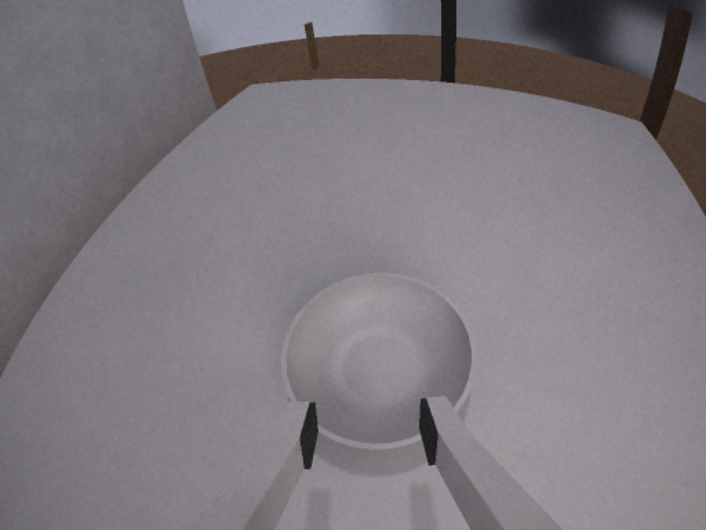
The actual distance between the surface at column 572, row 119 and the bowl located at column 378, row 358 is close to 47.1 centimetres.
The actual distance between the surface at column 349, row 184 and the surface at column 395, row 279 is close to 15.1 centimetres.
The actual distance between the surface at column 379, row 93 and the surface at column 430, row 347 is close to 43.2 centimetres.
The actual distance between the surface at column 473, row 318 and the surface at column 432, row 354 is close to 4.3 centimetres.
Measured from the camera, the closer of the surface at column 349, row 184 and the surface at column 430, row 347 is the surface at column 430, row 347.
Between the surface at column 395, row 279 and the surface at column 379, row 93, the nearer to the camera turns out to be the surface at column 395, row 279.
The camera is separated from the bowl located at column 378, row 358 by 20.8 centimetres.
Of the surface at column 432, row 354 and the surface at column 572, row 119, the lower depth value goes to the surface at column 432, row 354.
